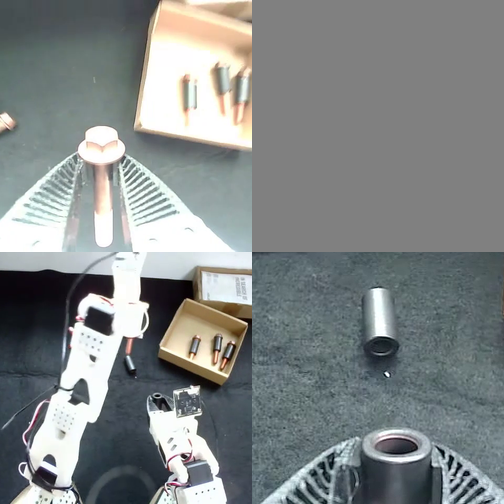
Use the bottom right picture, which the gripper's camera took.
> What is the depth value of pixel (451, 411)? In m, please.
About 0.221 meters.
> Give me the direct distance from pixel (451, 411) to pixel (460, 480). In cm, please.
About 10.9 centimeters.
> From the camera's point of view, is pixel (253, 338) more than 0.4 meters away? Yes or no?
No.
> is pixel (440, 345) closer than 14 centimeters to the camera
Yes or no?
No.
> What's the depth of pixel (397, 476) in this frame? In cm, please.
About 11.8 centimeters.
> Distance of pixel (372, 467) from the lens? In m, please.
About 0.120 meters.
